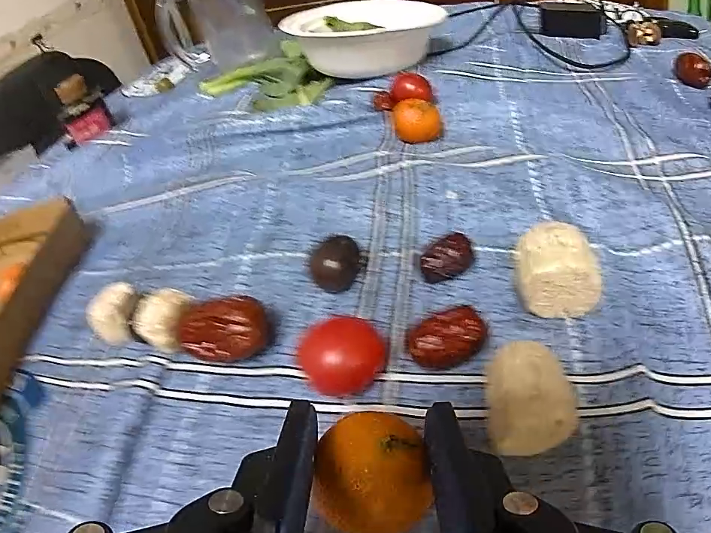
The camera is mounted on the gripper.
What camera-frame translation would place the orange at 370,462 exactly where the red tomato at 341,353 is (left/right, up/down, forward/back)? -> Left 1.0 cm; up 2.0 cm; forward 5.5 cm.
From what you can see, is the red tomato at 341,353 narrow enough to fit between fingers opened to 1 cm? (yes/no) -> No.
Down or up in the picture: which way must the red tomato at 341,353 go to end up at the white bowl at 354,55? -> Up.
